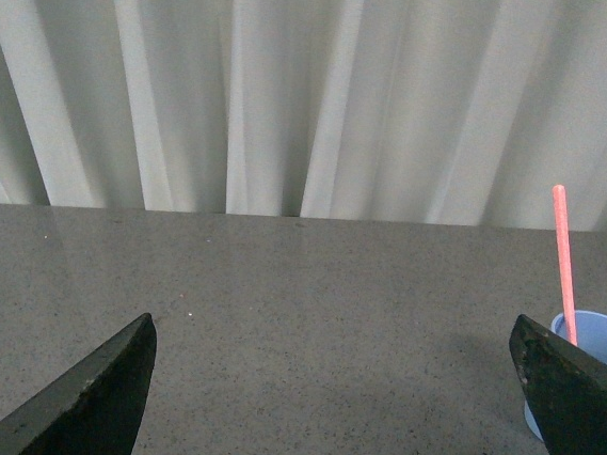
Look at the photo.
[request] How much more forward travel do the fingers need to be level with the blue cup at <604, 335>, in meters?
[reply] roughly 0.185 meters
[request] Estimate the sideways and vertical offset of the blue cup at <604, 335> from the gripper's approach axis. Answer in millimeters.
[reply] right: 252 millimeters; down: 174 millimeters
